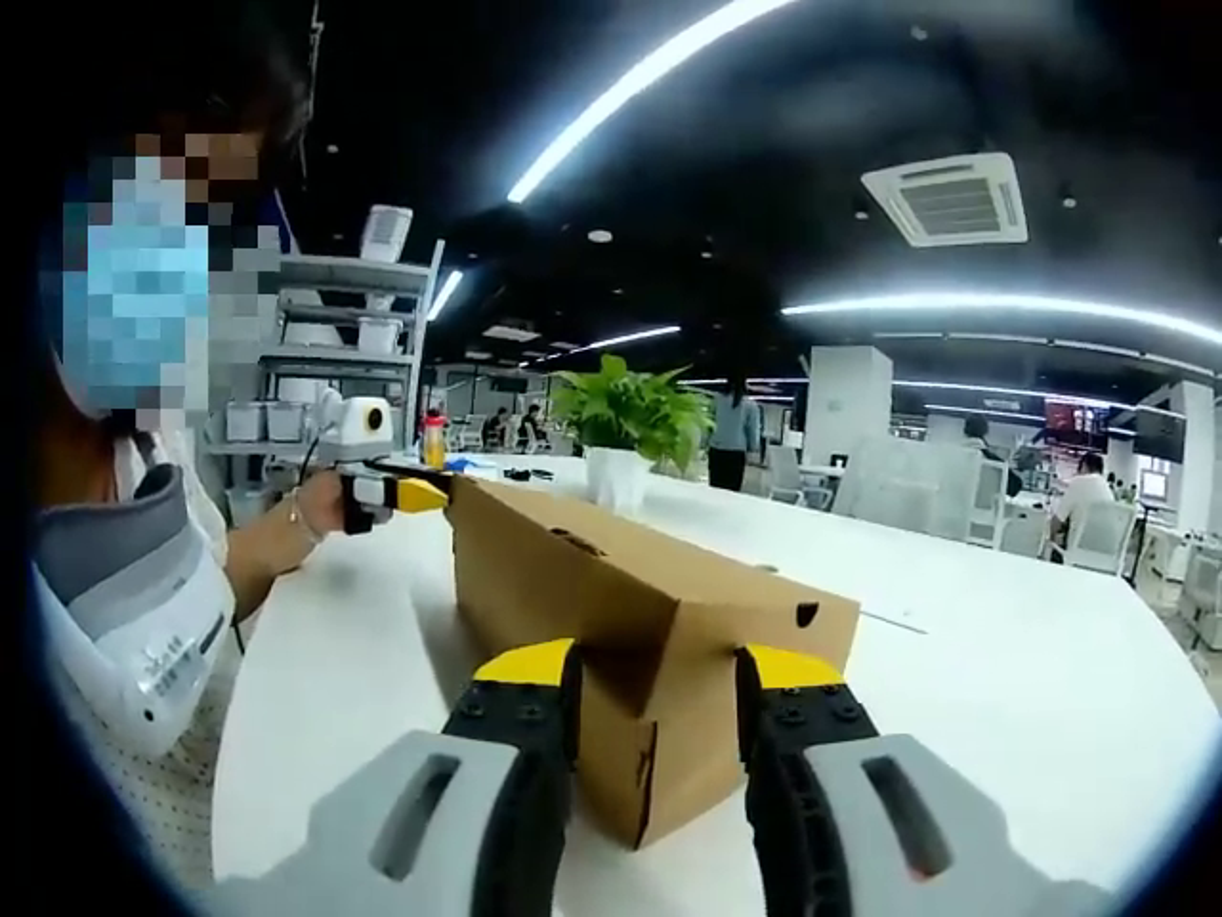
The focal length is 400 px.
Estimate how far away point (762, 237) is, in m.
2.862
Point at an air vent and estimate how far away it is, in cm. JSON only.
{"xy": [936, 214], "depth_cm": 161.7}
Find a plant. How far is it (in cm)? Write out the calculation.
Location: (617, 409)
Opposite edges: (562, 389), (711, 424)
Span in the image = √((711 − 562)² + (424 − 389)²) = 153 px
Actual span ≈ 35.2 cm
Distance from the camera = focal length × actual span / span in the image = 400 × 35.2 / 153 = 92.0 cm
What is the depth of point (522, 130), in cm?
177.3
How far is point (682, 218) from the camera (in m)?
2.785
